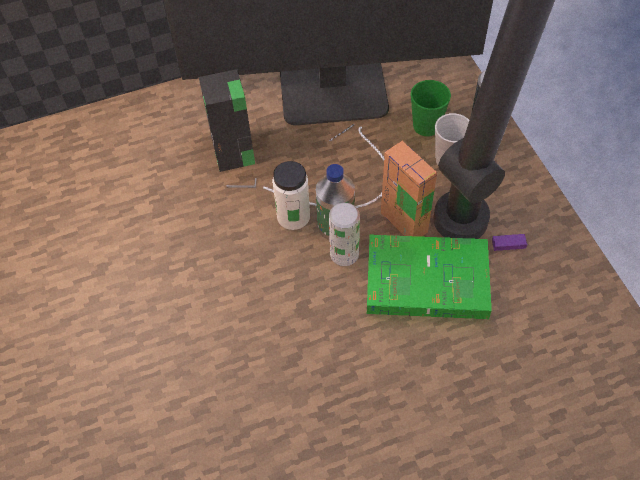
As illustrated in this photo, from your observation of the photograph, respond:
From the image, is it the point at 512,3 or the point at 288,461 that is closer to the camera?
the point at 512,3

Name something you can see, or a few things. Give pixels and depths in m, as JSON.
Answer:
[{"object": "box", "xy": [228, 119], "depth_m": 1.489}, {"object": "book", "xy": [429, 277], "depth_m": 1.429}]

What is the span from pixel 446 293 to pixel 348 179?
0.263 meters

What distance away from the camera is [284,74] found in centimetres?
173.4

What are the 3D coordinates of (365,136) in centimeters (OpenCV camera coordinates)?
(9.3, -21.1, 164.8)

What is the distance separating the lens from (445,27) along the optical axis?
1.584 metres

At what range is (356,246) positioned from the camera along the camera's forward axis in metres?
1.441

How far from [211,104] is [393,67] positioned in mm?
485

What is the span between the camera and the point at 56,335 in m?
1.422

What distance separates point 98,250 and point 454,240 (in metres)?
0.662

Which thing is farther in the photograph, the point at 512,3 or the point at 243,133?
the point at 243,133

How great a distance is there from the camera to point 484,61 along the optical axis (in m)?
2.633

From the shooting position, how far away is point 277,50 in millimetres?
1595

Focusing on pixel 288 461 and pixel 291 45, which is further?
pixel 291 45

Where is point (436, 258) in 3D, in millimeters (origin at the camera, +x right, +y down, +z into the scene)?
(209, 33, 1450)

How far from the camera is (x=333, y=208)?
139.0 centimetres

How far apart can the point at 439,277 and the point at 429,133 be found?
34.9 cm

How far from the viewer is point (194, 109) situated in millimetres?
1700
